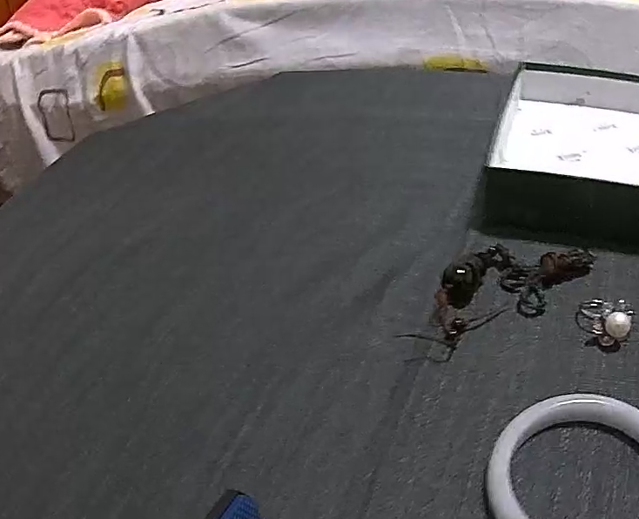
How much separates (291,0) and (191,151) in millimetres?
346

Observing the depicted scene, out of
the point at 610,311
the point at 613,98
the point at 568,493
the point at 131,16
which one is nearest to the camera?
the point at 568,493

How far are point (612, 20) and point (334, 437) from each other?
562 mm

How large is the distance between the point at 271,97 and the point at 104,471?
436 mm

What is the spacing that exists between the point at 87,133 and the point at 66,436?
79.3 cm

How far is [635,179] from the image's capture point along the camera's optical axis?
0.973ft

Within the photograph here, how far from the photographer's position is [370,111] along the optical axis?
46.5 cm

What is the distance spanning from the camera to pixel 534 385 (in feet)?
0.621

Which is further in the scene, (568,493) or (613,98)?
(613,98)

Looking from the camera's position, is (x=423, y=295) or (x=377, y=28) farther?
(x=377, y=28)

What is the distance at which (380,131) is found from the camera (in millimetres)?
419

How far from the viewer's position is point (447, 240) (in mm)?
275

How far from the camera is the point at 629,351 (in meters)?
0.192

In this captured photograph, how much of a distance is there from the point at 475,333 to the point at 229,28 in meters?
0.646

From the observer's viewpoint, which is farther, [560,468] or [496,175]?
[496,175]

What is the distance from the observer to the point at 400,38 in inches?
24.32

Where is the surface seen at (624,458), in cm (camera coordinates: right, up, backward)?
(10.4, -6.9, -15.4)

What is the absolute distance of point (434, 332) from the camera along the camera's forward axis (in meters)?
0.223

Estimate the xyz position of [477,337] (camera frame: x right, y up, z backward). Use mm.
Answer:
(66, -33, -216)

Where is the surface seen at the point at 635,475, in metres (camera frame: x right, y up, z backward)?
(0.106, -0.073, -0.148)

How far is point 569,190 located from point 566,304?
6.2cm

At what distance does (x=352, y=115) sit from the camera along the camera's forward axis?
46.0 cm

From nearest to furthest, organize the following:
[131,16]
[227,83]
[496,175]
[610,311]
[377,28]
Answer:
[610,311]
[496,175]
[377,28]
[227,83]
[131,16]
